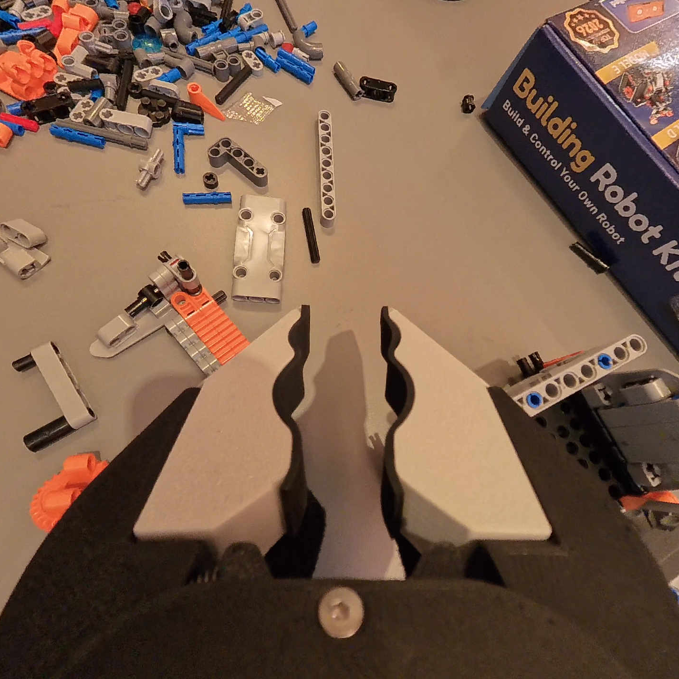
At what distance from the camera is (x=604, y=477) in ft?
0.524

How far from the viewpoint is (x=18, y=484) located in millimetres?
154

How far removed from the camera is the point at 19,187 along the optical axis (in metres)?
0.189

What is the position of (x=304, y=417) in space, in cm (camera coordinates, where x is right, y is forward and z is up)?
(-1.7, 18.0, -3.7)

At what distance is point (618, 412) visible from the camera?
0.149 meters

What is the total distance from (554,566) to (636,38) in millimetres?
273

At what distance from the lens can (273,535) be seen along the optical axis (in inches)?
2.84

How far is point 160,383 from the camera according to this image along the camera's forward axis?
0.570 feet

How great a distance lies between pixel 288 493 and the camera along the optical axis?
70 mm

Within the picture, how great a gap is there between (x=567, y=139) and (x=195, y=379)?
0.233 meters

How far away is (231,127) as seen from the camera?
219 millimetres

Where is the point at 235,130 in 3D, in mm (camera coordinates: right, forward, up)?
(-59, 219, 117)

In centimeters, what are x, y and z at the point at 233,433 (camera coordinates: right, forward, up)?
(-2.2, 8.0, -2.0)

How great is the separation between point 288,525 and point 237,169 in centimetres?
19.4

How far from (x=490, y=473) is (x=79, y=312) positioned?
7.26 inches

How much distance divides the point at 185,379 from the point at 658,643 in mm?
171

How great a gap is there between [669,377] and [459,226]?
0.429 feet

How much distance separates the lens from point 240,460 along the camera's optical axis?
2.92 inches
